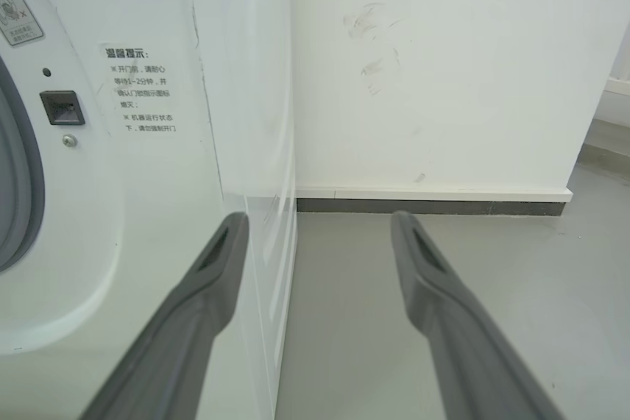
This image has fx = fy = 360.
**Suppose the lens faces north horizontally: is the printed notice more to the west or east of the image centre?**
West.

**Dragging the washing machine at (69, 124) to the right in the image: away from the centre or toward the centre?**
Toward the centre.

